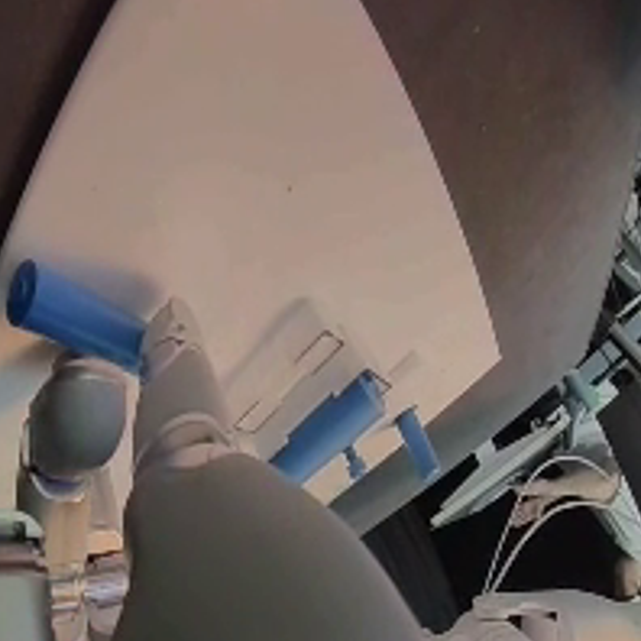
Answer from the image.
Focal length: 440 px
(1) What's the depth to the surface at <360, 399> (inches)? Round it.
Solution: 8 inches
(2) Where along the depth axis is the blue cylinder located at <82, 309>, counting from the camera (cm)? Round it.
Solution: 10 centimeters
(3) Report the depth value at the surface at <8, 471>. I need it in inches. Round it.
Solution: 5 inches
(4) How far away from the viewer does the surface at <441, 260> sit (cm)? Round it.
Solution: 22 centimeters
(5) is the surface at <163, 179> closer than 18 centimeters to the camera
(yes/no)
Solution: yes
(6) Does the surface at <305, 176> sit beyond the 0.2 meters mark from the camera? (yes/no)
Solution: no
